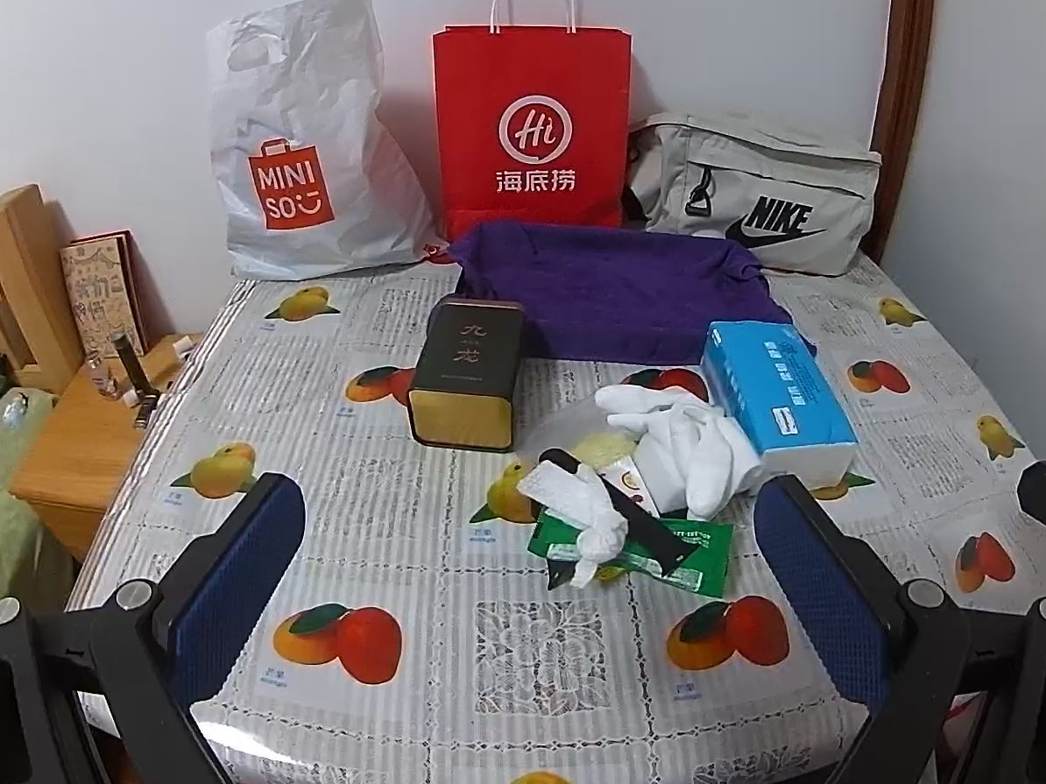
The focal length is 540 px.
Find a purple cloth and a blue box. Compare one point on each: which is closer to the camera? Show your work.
Purple cloth: pixel (600, 295), depth ≈ 59.4 cm
Blue box: pixel (766, 378), depth ≈ 40.3 cm
Compare the depths: 40.3 < 59.4
Answer: blue box
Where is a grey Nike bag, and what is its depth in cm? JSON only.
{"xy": [795, 196], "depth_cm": 61.5}
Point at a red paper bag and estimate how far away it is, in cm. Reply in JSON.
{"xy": [532, 102], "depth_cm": 58.1}
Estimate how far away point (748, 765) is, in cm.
21.3
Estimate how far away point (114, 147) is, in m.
0.626
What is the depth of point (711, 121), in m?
0.598
